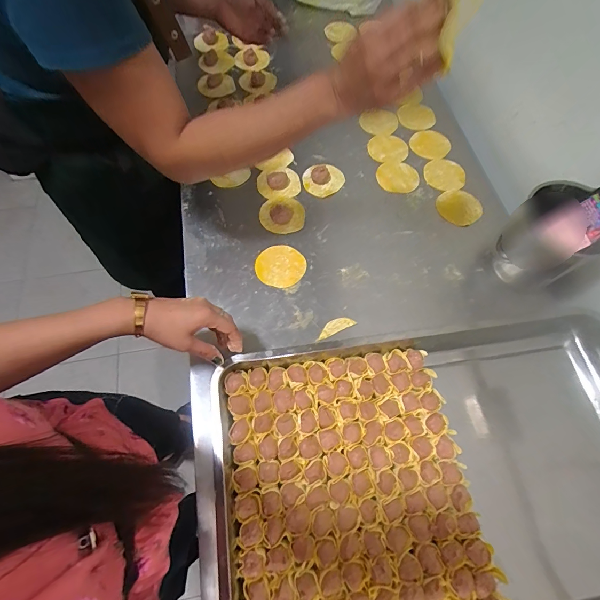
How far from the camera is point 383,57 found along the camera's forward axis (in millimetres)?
331

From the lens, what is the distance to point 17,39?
1.253ft

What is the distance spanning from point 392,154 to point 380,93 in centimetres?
36.6

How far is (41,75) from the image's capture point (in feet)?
1.392

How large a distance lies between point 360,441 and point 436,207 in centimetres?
44.9

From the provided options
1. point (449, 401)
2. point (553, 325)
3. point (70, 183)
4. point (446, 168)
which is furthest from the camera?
point (449, 401)

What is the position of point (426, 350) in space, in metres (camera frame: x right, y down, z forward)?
(0.189, 0.076, 0.530)

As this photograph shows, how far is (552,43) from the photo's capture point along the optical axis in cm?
57.5

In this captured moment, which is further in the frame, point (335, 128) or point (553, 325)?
point (335, 128)

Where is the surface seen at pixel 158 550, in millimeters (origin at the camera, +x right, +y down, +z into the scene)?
(-138, 244, 344)

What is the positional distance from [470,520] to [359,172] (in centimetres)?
58.5

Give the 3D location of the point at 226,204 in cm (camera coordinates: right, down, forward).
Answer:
(-13.7, -17.7, 65.5)

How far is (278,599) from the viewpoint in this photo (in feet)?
1.265

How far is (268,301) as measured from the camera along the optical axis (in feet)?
1.893

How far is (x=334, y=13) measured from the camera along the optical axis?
0.920m

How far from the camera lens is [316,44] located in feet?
3.158

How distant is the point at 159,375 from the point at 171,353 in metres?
0.091

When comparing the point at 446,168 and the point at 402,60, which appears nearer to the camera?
the point at 402,60

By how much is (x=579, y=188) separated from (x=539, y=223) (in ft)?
0.217

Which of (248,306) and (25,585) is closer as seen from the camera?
(25,585)

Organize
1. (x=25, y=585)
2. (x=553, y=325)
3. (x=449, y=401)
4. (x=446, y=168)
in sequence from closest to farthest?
(x=25, y=585) → (x=553, y=325) → (x=446, y=168) → (x=449, y=401)

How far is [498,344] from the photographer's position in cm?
54.7

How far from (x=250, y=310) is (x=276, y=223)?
17.2cm
